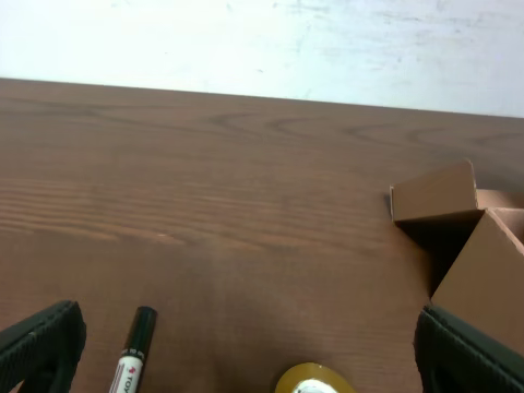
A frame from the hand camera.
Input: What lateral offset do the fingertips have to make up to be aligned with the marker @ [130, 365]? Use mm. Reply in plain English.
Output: Should be 73 millimetres to the left.
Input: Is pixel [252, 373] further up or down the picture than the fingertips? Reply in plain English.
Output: Pixel [252, 373] is further down in the picture.
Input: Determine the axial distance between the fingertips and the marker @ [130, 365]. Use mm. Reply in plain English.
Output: 83 millimetres ahead.
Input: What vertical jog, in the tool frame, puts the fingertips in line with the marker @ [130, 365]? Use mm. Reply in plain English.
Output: Offset is 121 millimetres down.
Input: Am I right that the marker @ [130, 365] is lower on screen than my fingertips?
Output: Yes.
